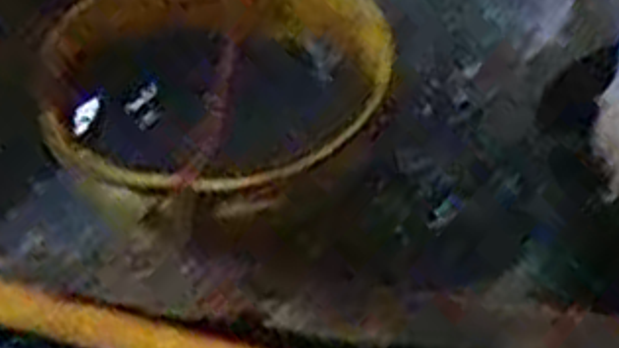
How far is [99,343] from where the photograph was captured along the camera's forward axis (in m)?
0.67

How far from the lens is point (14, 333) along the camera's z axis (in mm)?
675

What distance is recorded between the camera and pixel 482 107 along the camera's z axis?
1372 mm

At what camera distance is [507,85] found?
1.39 meters

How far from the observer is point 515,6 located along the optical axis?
142.7 cm

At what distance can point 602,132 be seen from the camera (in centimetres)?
90.5

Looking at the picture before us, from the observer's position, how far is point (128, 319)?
2.244ft
